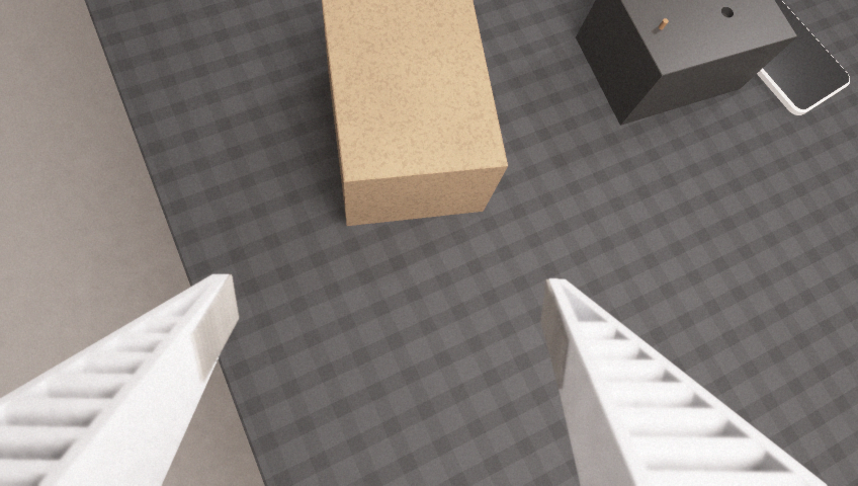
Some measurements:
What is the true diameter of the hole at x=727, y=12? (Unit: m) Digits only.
0.010
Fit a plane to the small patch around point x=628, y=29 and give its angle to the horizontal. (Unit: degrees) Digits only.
90
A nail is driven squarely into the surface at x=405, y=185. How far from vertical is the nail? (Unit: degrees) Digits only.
90
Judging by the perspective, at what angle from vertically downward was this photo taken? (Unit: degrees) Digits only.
19
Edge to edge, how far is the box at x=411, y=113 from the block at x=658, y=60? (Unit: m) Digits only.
0.117
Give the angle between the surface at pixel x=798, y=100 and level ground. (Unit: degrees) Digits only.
1
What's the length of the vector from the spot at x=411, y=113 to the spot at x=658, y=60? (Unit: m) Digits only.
0.198
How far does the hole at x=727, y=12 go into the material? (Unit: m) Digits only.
0.007
